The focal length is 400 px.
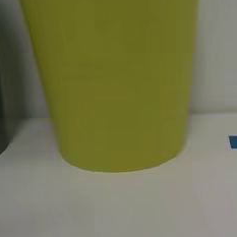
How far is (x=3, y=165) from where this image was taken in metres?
0.479

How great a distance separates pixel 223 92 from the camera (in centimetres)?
58.1

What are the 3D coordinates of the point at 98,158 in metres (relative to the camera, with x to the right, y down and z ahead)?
(-0.022, 0.044, 0.438)

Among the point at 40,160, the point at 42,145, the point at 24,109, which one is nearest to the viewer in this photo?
the point at 40,160

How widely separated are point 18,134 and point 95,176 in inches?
6.96

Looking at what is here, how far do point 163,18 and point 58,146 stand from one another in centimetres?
19.9

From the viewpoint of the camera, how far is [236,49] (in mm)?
556

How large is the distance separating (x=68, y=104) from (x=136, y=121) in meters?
0.073

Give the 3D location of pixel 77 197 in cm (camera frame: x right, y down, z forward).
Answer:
(-4.1, 8.0, 39.8)

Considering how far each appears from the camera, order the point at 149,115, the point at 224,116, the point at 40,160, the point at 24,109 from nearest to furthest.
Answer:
the point at 149,115
the point at 40,160
the point at 224,116
the point at 24,109

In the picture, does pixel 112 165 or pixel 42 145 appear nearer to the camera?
pixel 112 165

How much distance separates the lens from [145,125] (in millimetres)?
424

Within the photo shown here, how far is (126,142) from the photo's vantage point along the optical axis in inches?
16.81

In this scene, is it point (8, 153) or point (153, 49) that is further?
point (8, 153)

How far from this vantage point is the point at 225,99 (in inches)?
22.98

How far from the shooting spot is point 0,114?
1.679 feet

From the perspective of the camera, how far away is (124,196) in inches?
15.47

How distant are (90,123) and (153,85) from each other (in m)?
0.076

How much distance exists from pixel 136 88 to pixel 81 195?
0.120 meters

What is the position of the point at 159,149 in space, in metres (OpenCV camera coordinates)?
(0.045, 0.036, 0.443)

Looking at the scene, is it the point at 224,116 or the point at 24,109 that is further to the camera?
the point at 24,109

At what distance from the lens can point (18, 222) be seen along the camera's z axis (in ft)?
1.197

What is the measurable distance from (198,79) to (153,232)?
0.299 m
